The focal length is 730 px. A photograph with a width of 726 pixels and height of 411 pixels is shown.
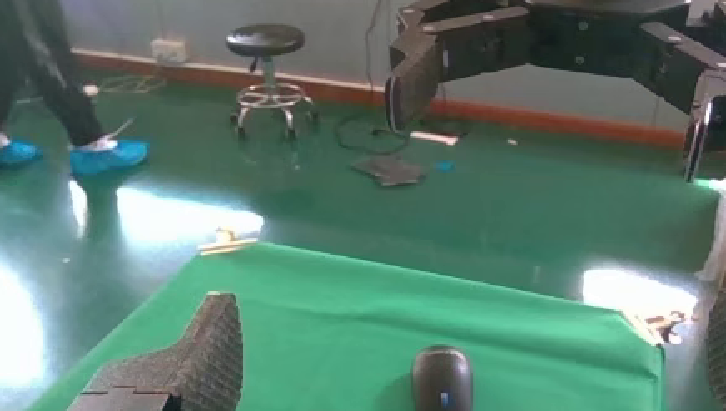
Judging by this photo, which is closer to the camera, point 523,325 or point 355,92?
point 523,325

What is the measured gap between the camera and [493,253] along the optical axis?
7.817ft

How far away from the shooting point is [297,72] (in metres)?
3.720

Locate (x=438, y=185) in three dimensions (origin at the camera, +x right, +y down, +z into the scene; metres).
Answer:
(0.301, -0.075, 2.841)

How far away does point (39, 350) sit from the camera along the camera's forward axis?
6.644ft

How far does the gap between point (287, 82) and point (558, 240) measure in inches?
70.00

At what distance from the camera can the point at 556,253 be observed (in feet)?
7.774

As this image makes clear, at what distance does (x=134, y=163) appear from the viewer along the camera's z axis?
306.9 centimetres

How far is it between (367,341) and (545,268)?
161.3 cm

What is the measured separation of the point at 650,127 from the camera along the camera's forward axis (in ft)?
10.128

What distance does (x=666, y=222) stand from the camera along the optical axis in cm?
251.8

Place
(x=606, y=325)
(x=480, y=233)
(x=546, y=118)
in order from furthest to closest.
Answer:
(x=546, y=118)
(x=480, y=233)
(x=606, y=325)

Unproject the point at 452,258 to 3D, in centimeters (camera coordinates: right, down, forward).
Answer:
(29.6, 17.7, 236.6)

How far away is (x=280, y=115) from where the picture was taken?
3.483 meters

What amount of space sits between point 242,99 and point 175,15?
2.365 feet

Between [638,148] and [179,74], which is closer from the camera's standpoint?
[638,148]

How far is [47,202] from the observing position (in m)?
2.783

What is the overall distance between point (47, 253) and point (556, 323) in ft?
6.814

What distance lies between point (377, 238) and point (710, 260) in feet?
3.586

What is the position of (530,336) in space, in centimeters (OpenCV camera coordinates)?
(18.8, 14.7, 79.0)

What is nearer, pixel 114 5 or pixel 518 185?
pixel 518 185

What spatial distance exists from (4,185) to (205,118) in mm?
930

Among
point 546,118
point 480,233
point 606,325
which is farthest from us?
point 546,118
